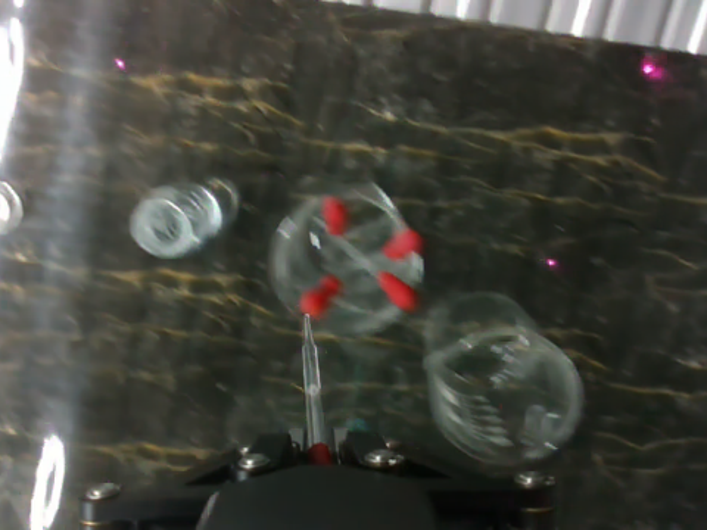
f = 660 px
How far is the spot at (178,64) to the spot at (617,187)?
A: 0.553 m
B: 0.319 m
C: 0.184 m

B: 0.319 m

Where along the depth axis is the spot at (198,71), counting from the camera?
A: 0.900 m
B: 1.753 m
C: 0.462 m
D: 0.237 m

C: 0.462 m

Checking: how far is the spot at (100,242) from my camera right now?
A: 0.058 m
B: 0.490 m
C: 0.241 m
D: 0.119 m

B: 0.490 m

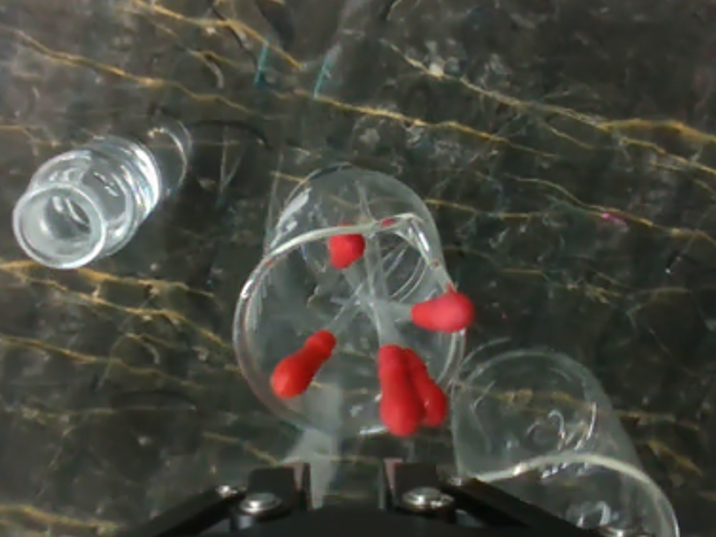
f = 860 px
How far is the spot at (486,305) to the spot at (623,79)?
A: 0.065 m
B: 0.124 m
C: 0.018 m
D: 0.034 m

B: 0.124 m

Where along the depth axis is the spot at (486,305), counting from the camera?
A: 0.299 m
B: 0.423 m

B: 0.423 m

Checking: how far is the spot at (136,59) from my camera right now?
A: 0.764 m
B: 0.386 m
C: 0.195 m

B: 0.386 m

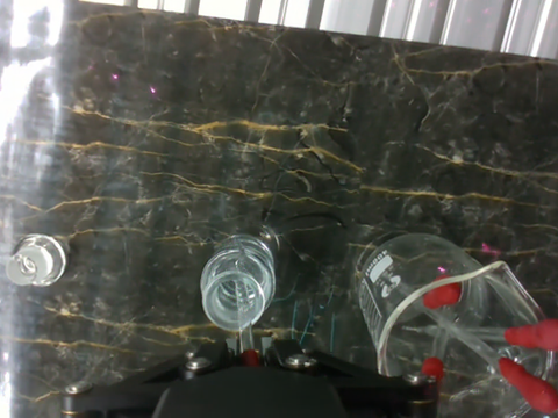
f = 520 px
How far is the spot at (136,195) to the spot at (30,177)?
A: 0.075 m
B: 0.049 m

A: 0.075 m

Where along the depth axis is the spot at (16,274), counting from the camera?
A: 0.355 m
B: 0.218 m
C: 0.133 m
D: 0.580 m

A: 0.355 m

Checking: how far is the spot at (16,257) from my camera right now?
A: 0.211 m
B: 0.598 m
C: 0.355 m
D: 1.005 m

C: 0.355 m

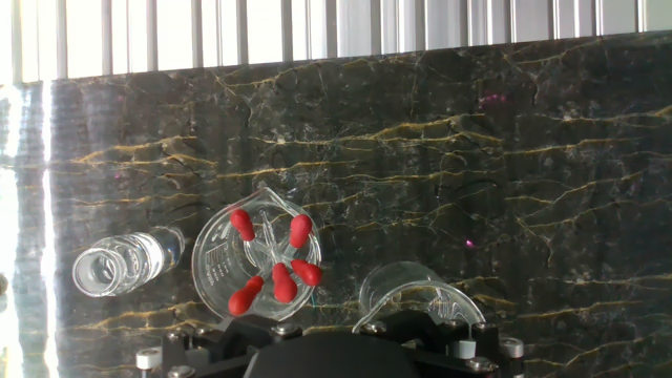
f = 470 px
How far is the spot at (260,212) to the spot at (300,200)?
A: 0.077 m
B: 0.026 m
C: 0.053 m
D: 0.037 m

D: 0.037 m

Where along the depth axis is the spot at (416,124), counting from the camera?
A: 0.204 m
B: 0.424 m

B: 0.424 m

Checking: how far is the spot at (260,212) from my camera right now?
A: 0.192 m
B: 1.896 m
C: 0.411 m
D: 0.883 m

C: 0.411 m

